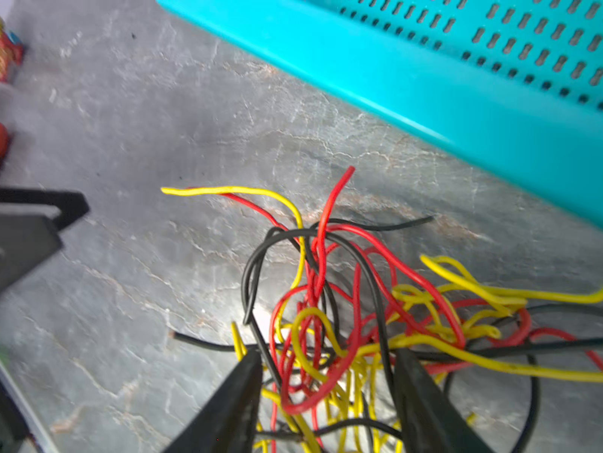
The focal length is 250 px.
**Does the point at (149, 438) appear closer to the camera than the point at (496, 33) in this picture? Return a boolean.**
false

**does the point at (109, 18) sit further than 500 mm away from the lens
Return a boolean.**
false

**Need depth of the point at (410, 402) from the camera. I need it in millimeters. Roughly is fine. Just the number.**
67

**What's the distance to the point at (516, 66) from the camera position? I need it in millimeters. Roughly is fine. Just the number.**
127

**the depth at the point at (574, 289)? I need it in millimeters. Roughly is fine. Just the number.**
112

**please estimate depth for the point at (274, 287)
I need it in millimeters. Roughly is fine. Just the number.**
176

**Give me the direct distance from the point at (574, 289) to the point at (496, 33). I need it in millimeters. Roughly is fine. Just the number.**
137

